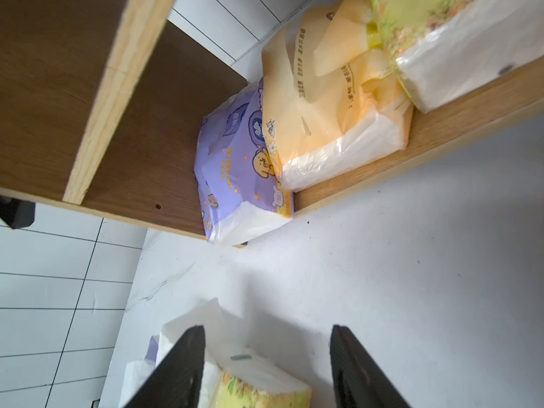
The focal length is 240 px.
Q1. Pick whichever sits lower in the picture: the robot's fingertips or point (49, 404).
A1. Point (49, 404).

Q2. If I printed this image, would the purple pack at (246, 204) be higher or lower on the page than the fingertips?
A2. Higher.

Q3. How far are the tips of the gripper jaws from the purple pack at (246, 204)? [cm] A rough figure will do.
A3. Approximately 10 centimeters.

